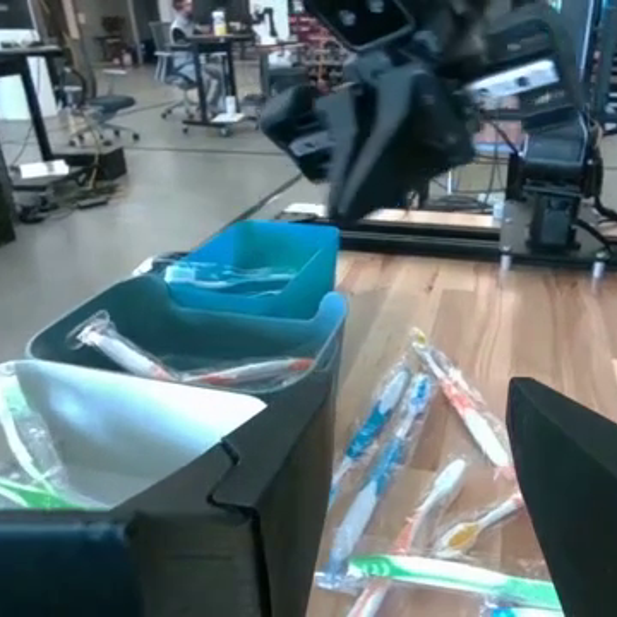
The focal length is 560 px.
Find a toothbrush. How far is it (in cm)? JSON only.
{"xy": [391, 393], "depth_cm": 44.4}
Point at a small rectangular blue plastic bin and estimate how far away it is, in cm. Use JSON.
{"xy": [257, 245], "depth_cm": 62.9}
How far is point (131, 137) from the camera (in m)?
5.100
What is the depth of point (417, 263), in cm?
70.1
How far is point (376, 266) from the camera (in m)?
0.691
